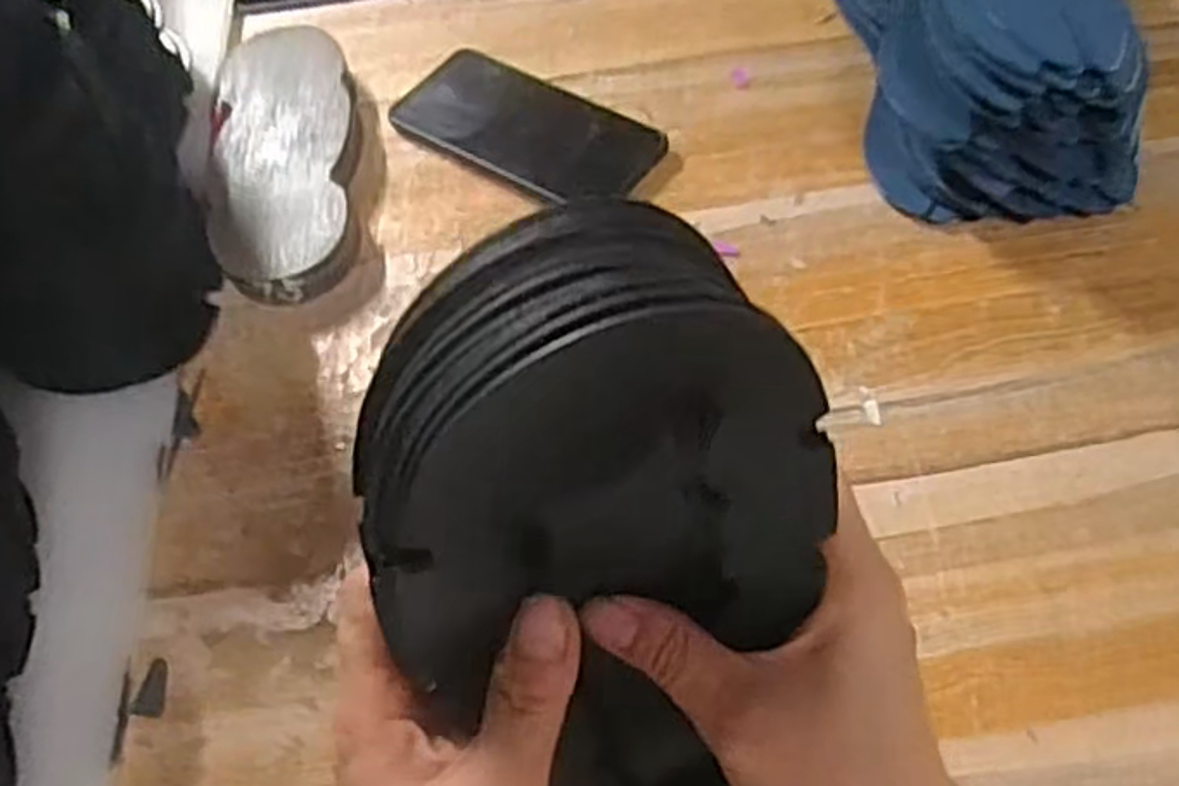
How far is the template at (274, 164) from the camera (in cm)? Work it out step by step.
Edges: (284, 26), (284, 304)
True size: about 15.7 cm
Size in the image = 304 - 26 = 278 px
Focal length: about 1040 px
Depth = focal length * true size / size in the image = 1040 * 15.7 / 278 = 58.7 cm
